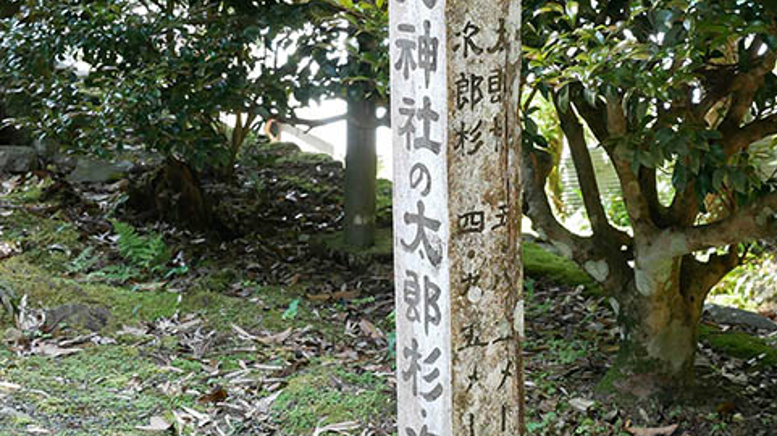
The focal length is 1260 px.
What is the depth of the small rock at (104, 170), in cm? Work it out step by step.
Edges: (69, 170), (127, 176)
True size ~ 34.6 cm
Size in pixels = sqrt((127 - 69)**2 + (176 - 170)**2) = 58 px
Distance from the camera = focal length * true size / size in pixels = 1260 * 34.6 / 58 = 751.7 cm
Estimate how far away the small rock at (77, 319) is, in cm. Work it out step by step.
Edges: (44, 318), (111, 318)
True size ~ 27.4 cm
Size in pixels = 111 - 44 = 67 px
Distance from the camera = focal length * true size / size in pixels = 1260 * 27.4 / 67 = 515.3 cm
